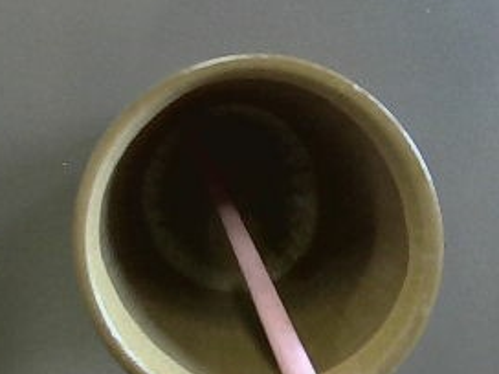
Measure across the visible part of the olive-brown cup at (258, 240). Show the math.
Physical span ≈ 8.0 cm
Edge pixels: (91, 307), (428, 172)
Span in the image = sqrt((428 - 91)^2 + (307 - 172)^2) = 363 px
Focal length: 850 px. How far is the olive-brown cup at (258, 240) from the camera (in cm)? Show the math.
Distance = focal length * physical span / span in the image = 850 * 8.0 / 363 = 18.7 cm
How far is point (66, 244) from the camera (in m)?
0.318
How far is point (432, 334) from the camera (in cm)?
31.6
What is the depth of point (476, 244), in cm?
31.7
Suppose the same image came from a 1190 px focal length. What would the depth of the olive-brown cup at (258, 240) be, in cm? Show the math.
Distance = focal length * physical span / span in the image = 1190 * 8.0 / 363 = 26.2 cm
